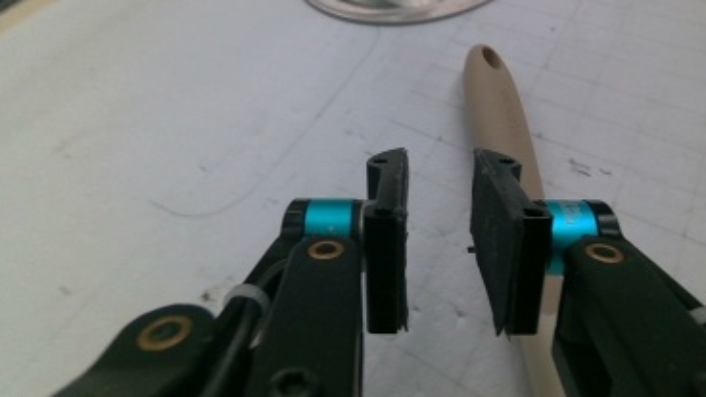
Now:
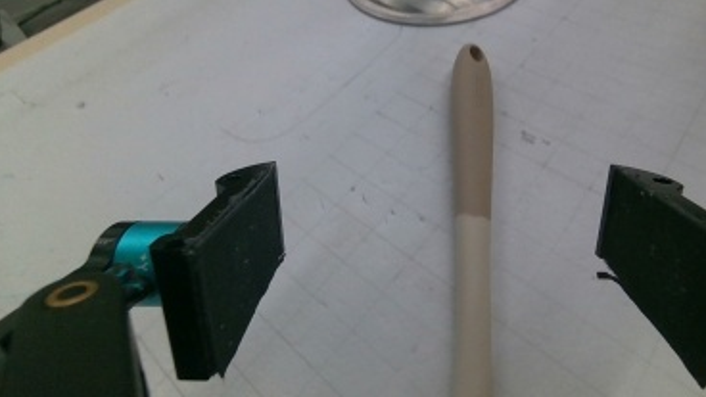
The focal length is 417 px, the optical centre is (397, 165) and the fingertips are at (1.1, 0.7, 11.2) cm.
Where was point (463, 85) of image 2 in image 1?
[483, 103]
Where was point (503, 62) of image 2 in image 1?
[521, 63]
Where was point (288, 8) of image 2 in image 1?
[226, 17]
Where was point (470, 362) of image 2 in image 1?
out of view
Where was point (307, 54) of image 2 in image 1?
[259, 78]
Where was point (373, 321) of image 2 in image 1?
out of view
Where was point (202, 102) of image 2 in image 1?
[120, 163]
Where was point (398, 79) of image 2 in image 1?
[387, 101]
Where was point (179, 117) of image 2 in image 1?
[88, 190]
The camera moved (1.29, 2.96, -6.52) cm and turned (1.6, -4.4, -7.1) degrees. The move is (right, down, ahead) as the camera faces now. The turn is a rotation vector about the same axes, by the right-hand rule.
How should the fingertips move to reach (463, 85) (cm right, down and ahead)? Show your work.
In image 1: (483, 103)
Lens distortion: small
Without the rotation = (483, 103) rotated by (-1.6, 4.4, 7.1) degrees = (523, 127)
Disparity in x = 523 - 463 = 60 px
Pixels from centre = 523 - 397 = 126 px
Depth = (focal length * move right - pixels from centre * move ahead) / disparity = (417 * 1.29 - 126 * (-6.52)) / 60 = (537.93 - (-821.52)) / 60 = 1359.45 / 60 = 22.7 cm
Right of the camera = (x - centre x) * depth / focal length = (463 - 397) * 22.7 / 417 = 3.6 cm
Down from the camera = (y - centre y) * depth / focal length = (85 - 165) * 22.7 / 417 = -4.4 cm
Offset = (right, down, depth) - fingertips = (3.6, -4.4, 22.7) - (1.1, 0.7, 11.2) = (2.5, -5.1, 11.5) cm
Between the fingers? no
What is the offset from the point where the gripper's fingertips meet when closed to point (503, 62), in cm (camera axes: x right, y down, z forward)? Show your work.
In image 1: (521, 63)
Lens distortion: small
Without the rotation = (521, 63) rotated by (-1.6, 4.4, 7.1) degrees = (567, 91)
Disparity in x = 567 - 503 = 64 px
Pixels from centre = 567 - 397 = 170 px
Depth = (focal length * move right - pixels from centre * move ahead) / disparity = (417 * 1.29 - 170 * (-6.52)) / 64 = (537.93 - (-1108.4)) / 64 = 1646.33 / 64 = 25.7 cm
Right of the camera = (x - centre x) * depth / focal length = (503 - 397) * 25.7 / 417 = 6.5 cm
Down from the camera = (y - centre y) * depth / focal length = (62 - 165) * 25.7 / 417 = -6.3 cm
Offset = (right, down, depth) - fingertips = (6.5, -6.3, 25.7) - (1.1, 0.7, 11.2) = (5.4, -7.0, 14.5) cm
Between the fingers? no
